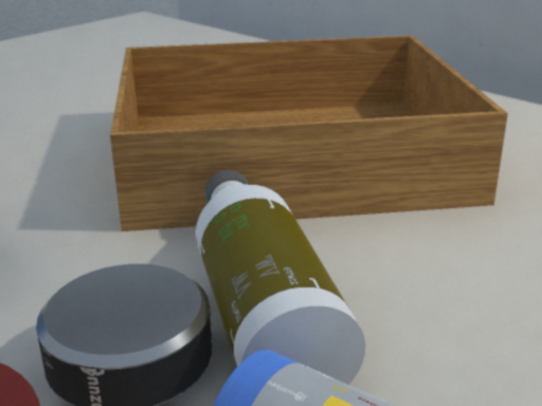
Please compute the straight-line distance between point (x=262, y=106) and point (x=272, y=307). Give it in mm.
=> 396 millimeters
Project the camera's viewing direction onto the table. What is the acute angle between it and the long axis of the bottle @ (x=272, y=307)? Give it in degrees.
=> 14 deg
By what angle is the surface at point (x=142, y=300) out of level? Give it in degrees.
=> 0 deg
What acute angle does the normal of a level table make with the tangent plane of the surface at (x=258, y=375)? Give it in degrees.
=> 82 deg
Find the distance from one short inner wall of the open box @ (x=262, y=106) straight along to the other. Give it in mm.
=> 258 millimeters
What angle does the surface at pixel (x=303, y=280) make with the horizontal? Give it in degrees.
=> 11 deg
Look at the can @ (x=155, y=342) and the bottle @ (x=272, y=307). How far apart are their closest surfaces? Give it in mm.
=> 4 millimeters
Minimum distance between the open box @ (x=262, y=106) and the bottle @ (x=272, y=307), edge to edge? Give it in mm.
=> 5 millimeters
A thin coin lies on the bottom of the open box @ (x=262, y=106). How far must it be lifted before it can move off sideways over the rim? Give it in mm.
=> 66 millimeters
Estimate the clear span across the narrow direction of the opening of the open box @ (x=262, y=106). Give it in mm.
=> 206 millimeters
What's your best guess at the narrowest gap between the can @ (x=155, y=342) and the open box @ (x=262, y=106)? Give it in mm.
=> 96 millimeters
